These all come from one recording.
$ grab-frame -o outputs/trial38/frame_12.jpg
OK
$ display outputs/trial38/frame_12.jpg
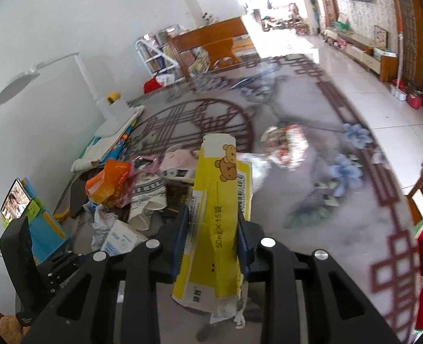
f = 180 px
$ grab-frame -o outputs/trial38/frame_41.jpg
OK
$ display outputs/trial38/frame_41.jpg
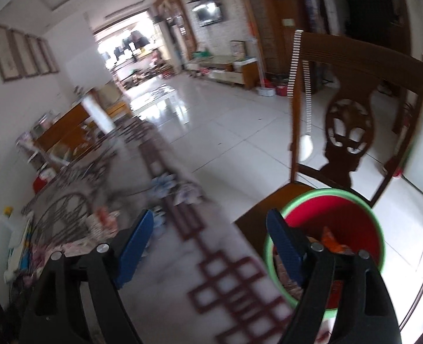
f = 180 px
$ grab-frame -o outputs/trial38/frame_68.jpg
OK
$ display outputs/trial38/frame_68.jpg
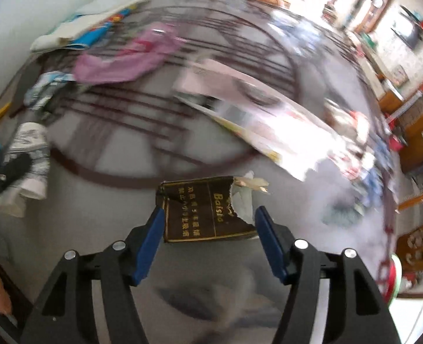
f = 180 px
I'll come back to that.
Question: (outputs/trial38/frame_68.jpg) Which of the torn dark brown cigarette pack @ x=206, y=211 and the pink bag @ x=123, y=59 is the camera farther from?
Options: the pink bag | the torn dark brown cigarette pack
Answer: the pink bag

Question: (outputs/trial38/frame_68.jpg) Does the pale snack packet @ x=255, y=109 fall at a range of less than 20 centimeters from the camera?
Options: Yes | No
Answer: Yes

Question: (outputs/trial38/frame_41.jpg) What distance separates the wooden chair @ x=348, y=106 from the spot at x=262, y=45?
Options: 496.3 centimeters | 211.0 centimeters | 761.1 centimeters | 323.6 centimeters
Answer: 211.0 centimeters

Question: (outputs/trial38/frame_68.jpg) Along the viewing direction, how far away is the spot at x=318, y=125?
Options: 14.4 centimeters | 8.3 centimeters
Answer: 14.4 centimeters

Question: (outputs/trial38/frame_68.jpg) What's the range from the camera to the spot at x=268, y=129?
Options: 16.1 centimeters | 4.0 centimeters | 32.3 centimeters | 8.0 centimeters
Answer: 16.1 centimeters

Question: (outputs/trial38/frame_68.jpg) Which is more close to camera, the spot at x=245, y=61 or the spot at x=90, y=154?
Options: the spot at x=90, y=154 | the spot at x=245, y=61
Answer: the spot at x=90, y=154

